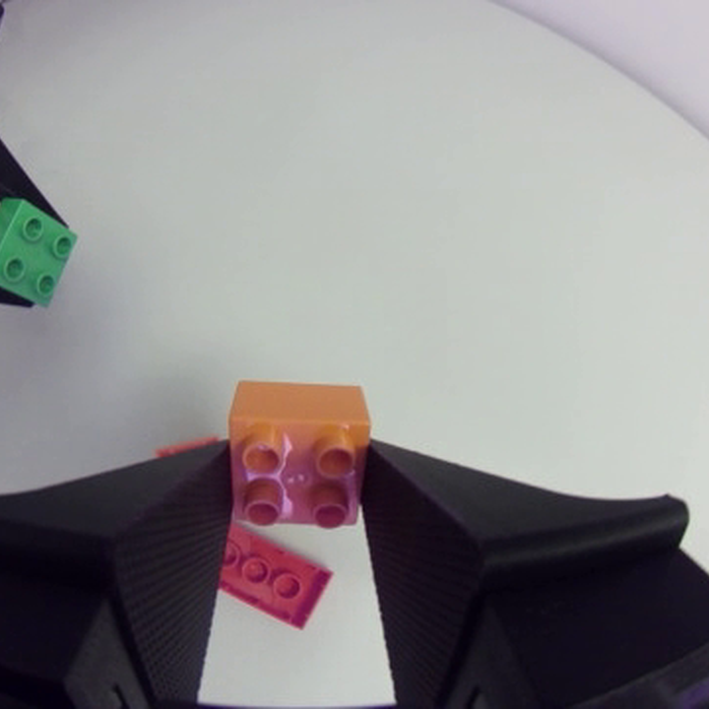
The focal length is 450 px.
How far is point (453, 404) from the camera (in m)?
0.222
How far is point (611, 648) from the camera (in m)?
0.027
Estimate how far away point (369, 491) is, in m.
0.096
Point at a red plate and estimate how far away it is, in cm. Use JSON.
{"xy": [268, 578], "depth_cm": 18.1}
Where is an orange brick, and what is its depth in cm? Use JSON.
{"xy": [300, 451], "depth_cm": 9.9}
